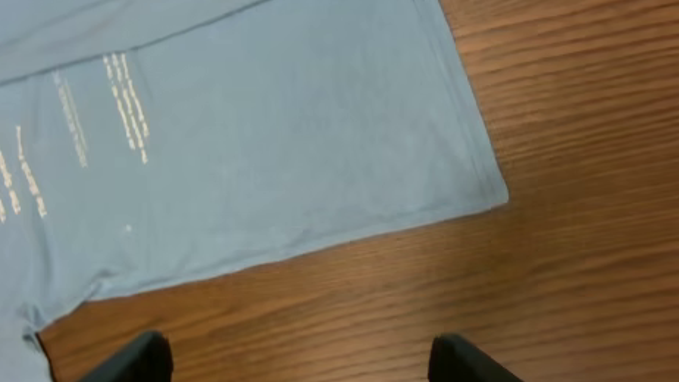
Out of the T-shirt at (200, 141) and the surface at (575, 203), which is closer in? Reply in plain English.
The nearer to the camera, of the T-shirt at (200, 141) and the surface at (575, 203), is the surface at (575, 203).
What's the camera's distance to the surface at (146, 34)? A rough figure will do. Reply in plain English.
The depth of the surface at (146, 34) is 38cm.
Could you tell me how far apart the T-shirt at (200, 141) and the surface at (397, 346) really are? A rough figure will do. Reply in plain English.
The distance from the T-shirt at (200, 141) to the surface at (397, 346) is 22cm.
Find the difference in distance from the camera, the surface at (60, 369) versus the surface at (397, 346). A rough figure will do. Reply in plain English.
Taking the surface at (397, 346) as the reference, the surface at (60, 369) is farther away by 7cm.
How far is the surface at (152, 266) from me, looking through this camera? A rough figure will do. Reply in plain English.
From where the picture was taken, the surface at (152, 266) is about 40cm away.
